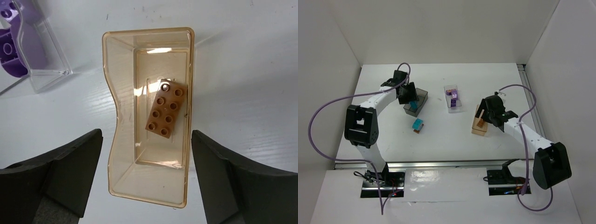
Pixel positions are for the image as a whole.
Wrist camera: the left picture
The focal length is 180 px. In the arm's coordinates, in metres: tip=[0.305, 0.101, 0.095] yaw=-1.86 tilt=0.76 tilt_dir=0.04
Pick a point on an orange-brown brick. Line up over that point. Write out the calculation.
Orange-brown brick: at (166, 108)
Where the gripper would land: (165, 119)
Error right in the picture ≈ 0.001 m
Error up in the picture ≈ 0.012 m
Picture right, in the arm's axes = (cos(yaw), sin(yaw)) = (cos(-1.86), sin(-1.86)) = (-0.285, -0.958)
Picture up, in the arm's axes = (-sin(yaw), cos(yaw)) = (0.958, -0.285)
Move = error right · picture right + error up · picture up = 0.001 · (-0.285, -0.958) + 0.012 · (0.958, -0.285) = (0.011, -0.004) m
New position = tip + move = (0.305, 0.101) + (0.011, -0.004) = (0.316, 0.097) m
Distance to move = √(0.011² + (-0.004)²) = 0.012 m
Already lined up (within 0.02 m)? 0.012 < 0.02, so yes
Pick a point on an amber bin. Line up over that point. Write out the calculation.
Amber bin: at (122, 140)
Where the gripper would land: (165, 119)
Error right in the picture ≈ -0.063 m
Error up in the picture ≈ -0.035 m
Picture right, in the arm's axes = (cos(yaw), sin(yaw)) = (cos(-1.86), sin(-1.86)) = (-0.285, -0.958)
Picture up, in the arm's axes = (-sin(yaw), cos(yaw)) = (0.958, -0.285)
Move = error right · picture right + error up · picture up = -0.063 · (-0.285, -0.958) + (-0.035) · (0.958, -0.285) = (-0.016, 0.070) m
New position = tip + move = (0.305, 0.101) + (-0.016, 0.070) = (0.289, 0.171) m
Distance to move = √((-0.016)² + 0.070²) = 0.072 m
Already lined up (within 0.02 m)? 0.072 ≥ 0.02, so no
